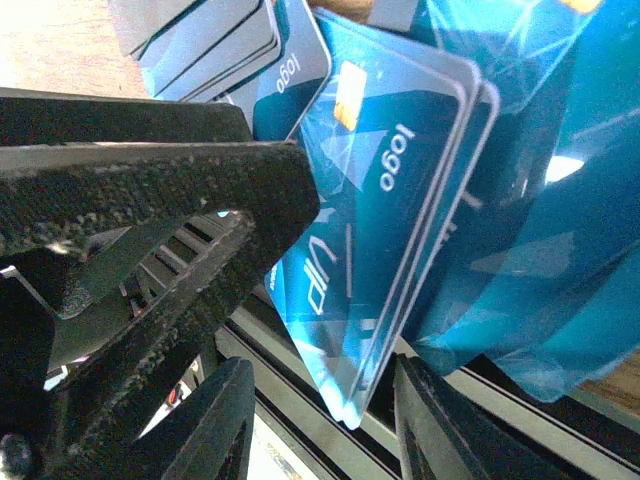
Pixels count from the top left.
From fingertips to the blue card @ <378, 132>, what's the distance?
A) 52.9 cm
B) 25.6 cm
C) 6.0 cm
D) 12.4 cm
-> C) 6.0 cm
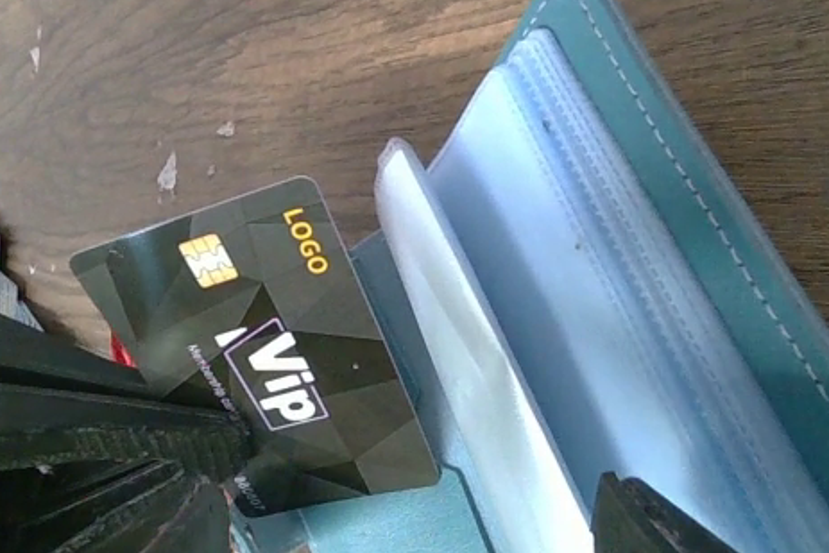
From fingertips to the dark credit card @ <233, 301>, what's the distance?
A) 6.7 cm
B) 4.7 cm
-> A) 6.7 cm
